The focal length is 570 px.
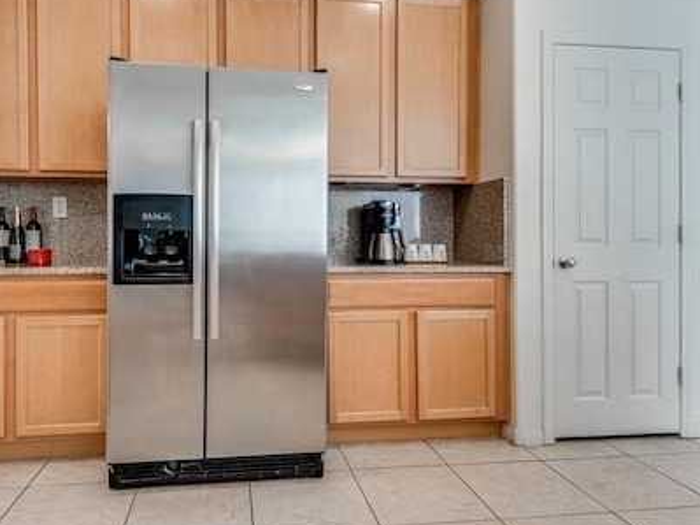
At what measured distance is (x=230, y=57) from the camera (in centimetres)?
291

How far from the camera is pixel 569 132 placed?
2987 mm

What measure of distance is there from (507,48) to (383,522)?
2.28 metres

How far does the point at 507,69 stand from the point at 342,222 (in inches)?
48.9

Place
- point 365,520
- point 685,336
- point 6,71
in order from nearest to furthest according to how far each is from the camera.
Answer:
point 365,520
point 6,71
point 685,336

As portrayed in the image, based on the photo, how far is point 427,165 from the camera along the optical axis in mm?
3205

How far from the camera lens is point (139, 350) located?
7.64 ft

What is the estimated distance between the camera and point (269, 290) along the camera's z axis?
243 centimetres

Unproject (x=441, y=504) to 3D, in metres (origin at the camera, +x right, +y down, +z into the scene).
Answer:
(0.34, 0.93, 2.31)

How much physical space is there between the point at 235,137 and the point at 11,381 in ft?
4.97

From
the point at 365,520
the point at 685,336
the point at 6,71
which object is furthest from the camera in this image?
the point at 685,336

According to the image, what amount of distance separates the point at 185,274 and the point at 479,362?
157 cm

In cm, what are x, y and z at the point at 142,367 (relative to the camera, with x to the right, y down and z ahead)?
(-87, 44, 234)

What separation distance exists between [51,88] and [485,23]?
92.4 inches

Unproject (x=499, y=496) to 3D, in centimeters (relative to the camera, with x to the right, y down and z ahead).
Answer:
(58, 92, 242)

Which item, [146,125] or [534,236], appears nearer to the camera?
[146,125]

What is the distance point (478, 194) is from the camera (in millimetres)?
3303

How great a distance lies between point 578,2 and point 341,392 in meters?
2.31

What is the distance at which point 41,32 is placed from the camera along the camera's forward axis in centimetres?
265

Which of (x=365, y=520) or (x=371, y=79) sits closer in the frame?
(x=365, y=520)

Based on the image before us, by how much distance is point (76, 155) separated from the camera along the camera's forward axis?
2.77m

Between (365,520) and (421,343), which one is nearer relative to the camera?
(365,520)

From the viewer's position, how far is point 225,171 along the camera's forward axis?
7.72 ft
